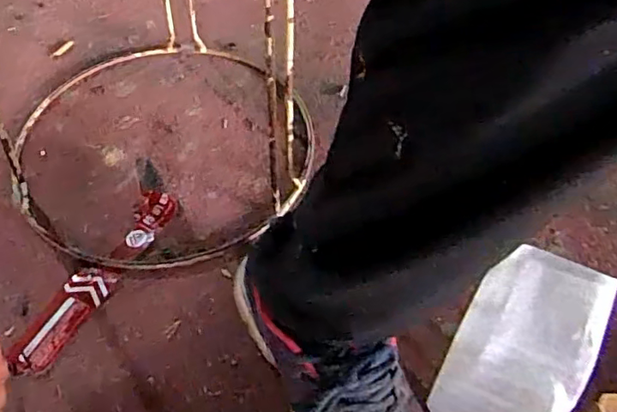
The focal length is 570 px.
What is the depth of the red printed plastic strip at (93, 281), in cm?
57.7
